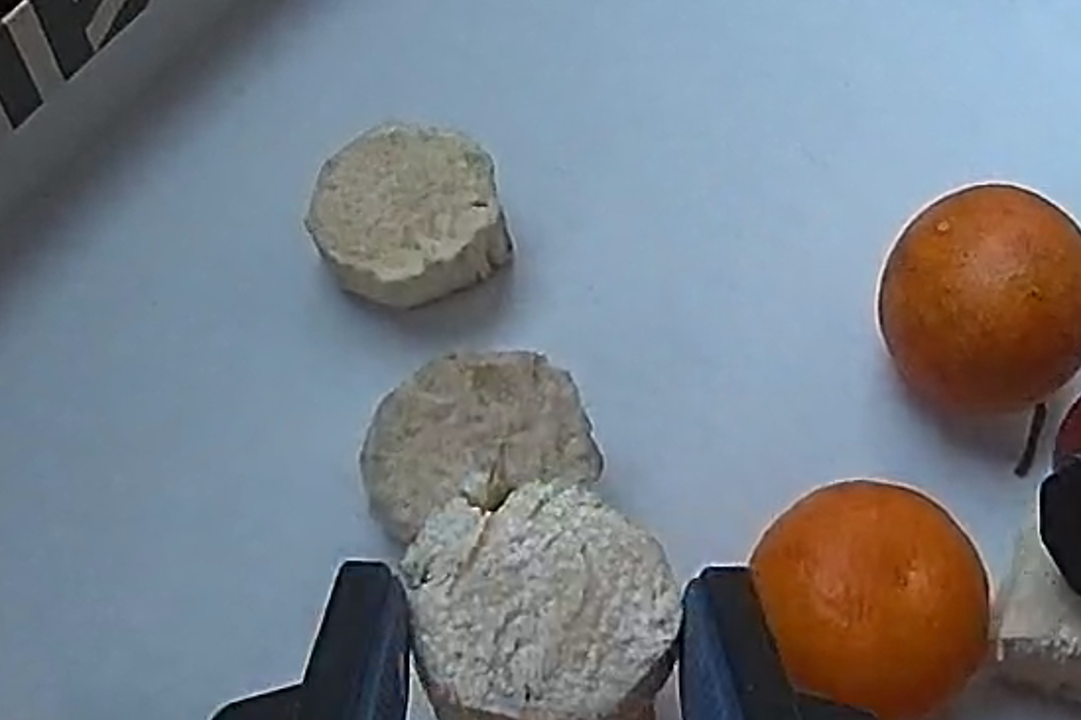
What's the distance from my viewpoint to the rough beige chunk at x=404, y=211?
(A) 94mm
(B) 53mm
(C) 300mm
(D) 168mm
D

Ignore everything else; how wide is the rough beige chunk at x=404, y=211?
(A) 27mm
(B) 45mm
A

